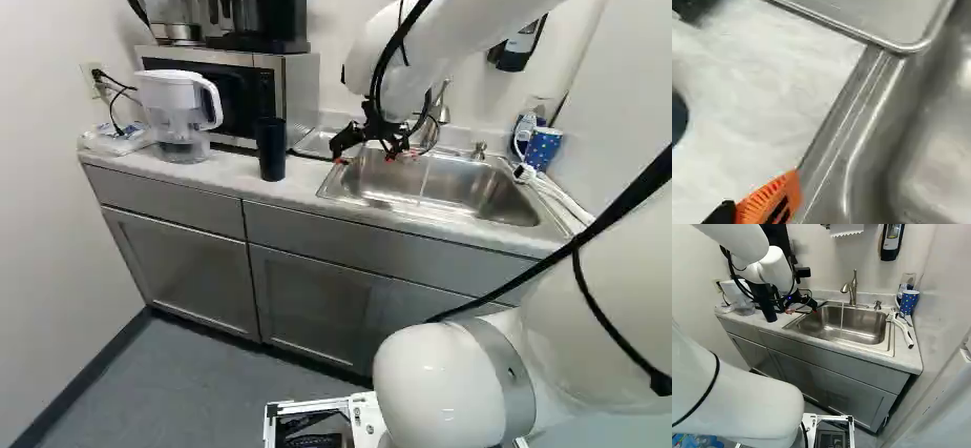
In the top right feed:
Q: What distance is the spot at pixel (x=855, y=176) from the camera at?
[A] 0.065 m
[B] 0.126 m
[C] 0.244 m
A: [C]
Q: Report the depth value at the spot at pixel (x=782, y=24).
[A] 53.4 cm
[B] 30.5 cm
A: [B]
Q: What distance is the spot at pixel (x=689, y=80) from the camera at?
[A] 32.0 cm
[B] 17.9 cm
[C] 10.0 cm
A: [A]
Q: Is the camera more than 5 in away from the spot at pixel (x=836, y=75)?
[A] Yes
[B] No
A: [A]
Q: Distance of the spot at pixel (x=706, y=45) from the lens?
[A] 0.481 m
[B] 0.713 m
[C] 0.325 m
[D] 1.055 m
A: [C]
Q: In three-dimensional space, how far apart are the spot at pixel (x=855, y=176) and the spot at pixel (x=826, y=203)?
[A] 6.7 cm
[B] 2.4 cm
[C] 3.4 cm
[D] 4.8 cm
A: [C]
